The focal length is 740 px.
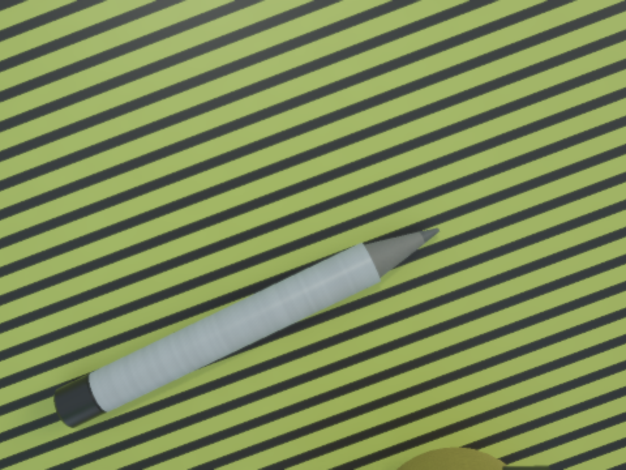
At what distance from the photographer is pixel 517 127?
0.813 feet

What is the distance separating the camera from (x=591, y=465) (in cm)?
26.5

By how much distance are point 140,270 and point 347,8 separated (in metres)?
0.109

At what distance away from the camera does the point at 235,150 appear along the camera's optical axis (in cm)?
24.2

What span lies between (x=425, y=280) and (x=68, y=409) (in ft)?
0.408

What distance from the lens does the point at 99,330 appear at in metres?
0.246

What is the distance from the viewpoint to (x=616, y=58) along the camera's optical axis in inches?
9.74

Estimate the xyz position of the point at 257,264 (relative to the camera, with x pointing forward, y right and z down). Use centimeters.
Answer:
(24.7, -1.9, 1.0)

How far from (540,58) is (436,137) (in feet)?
0.138

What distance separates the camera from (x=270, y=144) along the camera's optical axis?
24.3 centimetres

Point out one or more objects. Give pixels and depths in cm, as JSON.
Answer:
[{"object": "marker", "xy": [232, 328], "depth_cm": 23.5}]

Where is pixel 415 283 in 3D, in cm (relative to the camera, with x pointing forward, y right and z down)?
(25.2, 3.4, 1.6)

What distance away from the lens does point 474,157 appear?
248 mm

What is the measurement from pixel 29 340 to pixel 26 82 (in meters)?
0.085

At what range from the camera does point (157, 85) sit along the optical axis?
0.238 m
